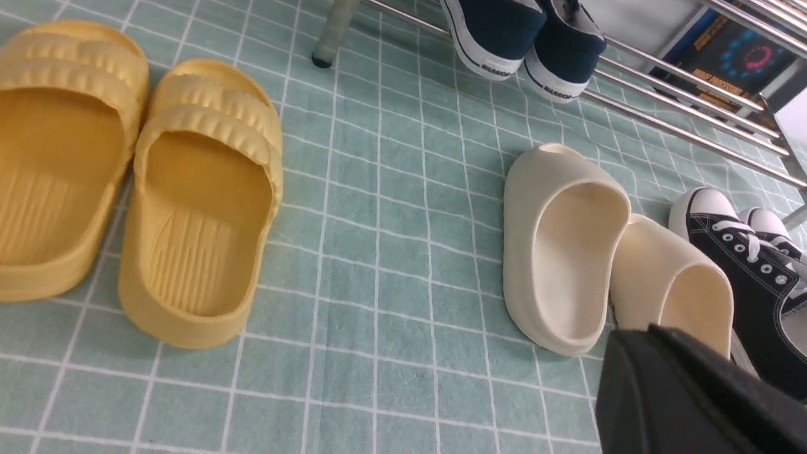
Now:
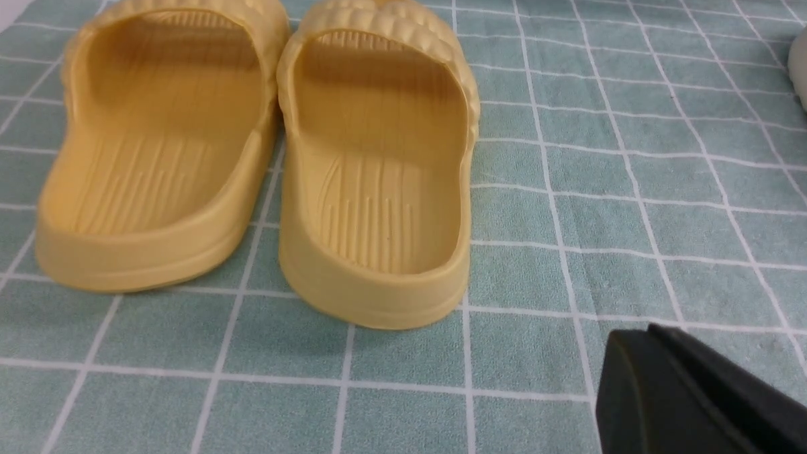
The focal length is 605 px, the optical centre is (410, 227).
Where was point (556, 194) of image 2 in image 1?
[324, 256]
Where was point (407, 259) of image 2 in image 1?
[208, 300]
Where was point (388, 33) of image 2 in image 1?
[225, 139]
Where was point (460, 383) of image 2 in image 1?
[228, 385]
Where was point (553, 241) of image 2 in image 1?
[313, 291]
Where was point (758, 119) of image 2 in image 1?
[472, 217]
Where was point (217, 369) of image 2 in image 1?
[65, 360]
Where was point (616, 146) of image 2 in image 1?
[374, 224]
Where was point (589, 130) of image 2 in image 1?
[360, 208]
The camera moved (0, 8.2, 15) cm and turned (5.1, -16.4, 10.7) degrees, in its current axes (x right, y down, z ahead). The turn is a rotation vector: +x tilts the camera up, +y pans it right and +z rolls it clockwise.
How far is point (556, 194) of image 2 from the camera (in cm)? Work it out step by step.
Same point in image 1: (324, 256)
Lens distortion: small
Without the rotation = (324, 256) rotated by (-5.1, 16.4, -10.7) degrees = (510, 310)
Disparity in y = 310 - 194 = 116 px
Pixels from centre = 310 - 227 = 83 px
Depth = (focal length * move down - pixels from centre * move ahead) / disparity = (605 * 8.2 - 83 * 15) / 116 = (4961 - 1245) / 116 = 3716 / 116 = 32.0 cm
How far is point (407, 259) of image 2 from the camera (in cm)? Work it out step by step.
Same point in image 1: (208, 300)
Lens distortion: small
Without the rotation = (208, 300) rotated by (-5.1, 16.4, -10.7) degrees = (407, 370)
Disparity in y = 370 - 259 = 111 px
Pixels from centre = 370 - 227 = 143 px
Depth = (focal length * move down - pixels from centre * move ahead) / disparity = (605 * 8.2 - 143 * 15) / 111 = (4961 - 2145) / 111 = 2816 / 111 = 25.4 cm
